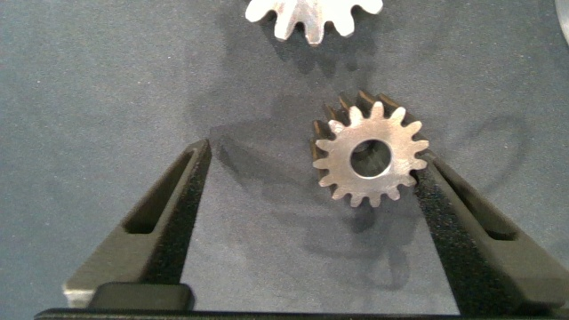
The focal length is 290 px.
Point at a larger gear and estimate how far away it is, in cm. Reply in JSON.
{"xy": [311, 12], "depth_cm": 8.4}
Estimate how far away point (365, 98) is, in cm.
11.0
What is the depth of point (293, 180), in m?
0.138
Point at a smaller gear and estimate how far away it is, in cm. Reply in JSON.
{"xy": [348, 167], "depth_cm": 10.4}
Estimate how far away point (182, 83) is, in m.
0.121
